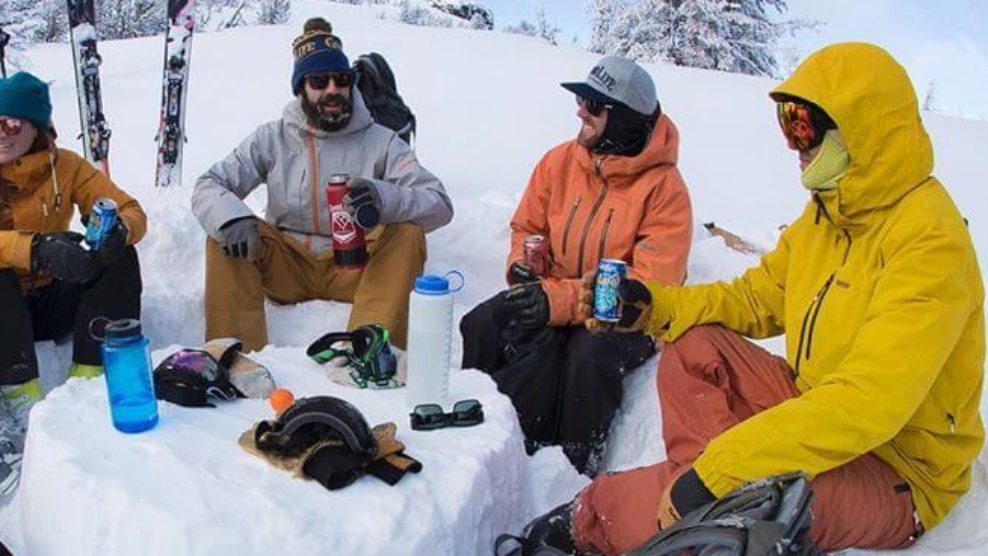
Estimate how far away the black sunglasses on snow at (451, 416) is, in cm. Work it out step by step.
Edge pixels: (409, 420), (483, 411)
Actual size ≈ 24.2 cm
Size in pixels = √((483 - 409)² + (420 - 411)²) = 75 px
Focal length ≈ 960 px
Distance = focal length · actual size / size in pixels = 960 · 24.2 / 75 = 309.8 cm
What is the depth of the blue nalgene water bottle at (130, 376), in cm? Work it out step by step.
Edge pixels: (121, 320), (137, 433)
Actual size ≈ 35.5 cm
Size in pixels = √((137 - 121)² + (433 - 320)²) = 114 px
Distance = focal length · actual size / size in pixels = 960 · 35.5 / 114 = 298.9 cm
